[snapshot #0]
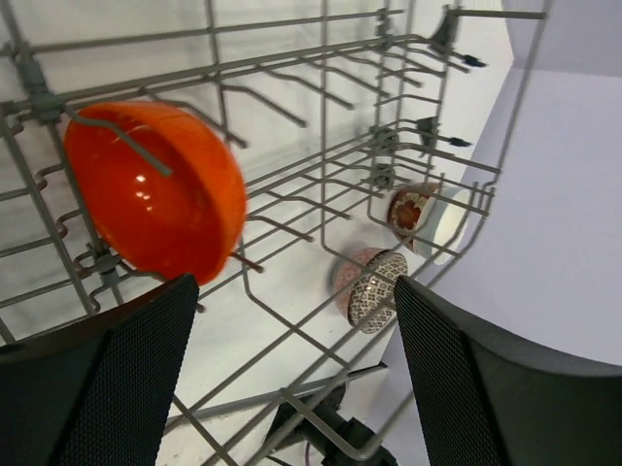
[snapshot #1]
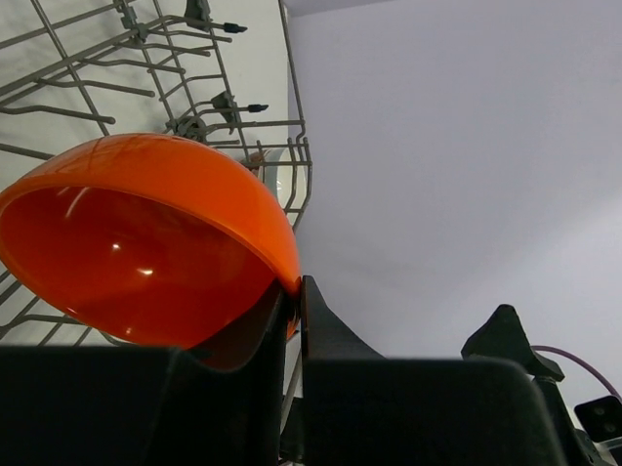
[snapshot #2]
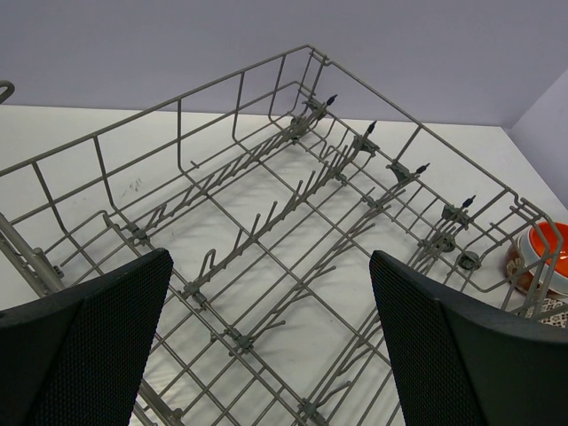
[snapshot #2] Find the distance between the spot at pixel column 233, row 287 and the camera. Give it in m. The camera is 0.445 m from the spot at pixel column 233, row 287.
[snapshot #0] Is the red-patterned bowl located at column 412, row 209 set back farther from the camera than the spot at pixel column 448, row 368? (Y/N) Y
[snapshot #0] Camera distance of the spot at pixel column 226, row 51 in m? It's 0.289 m away.
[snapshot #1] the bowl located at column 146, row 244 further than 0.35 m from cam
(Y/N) N
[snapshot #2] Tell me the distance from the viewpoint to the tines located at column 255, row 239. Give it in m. 0.482 m.
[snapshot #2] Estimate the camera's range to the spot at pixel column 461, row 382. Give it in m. Roughly 0.073 m.
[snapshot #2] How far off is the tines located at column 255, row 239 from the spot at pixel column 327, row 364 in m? Roughly 0.184 m in a straight line.
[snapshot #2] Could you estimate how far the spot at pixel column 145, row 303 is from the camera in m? Looks like 0.121 m.
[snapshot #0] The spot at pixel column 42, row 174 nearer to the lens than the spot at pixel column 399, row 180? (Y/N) Y
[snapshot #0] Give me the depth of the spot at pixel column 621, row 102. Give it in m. The depth is 0.687 m.
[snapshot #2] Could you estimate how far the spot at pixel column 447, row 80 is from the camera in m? About 0.705 m.
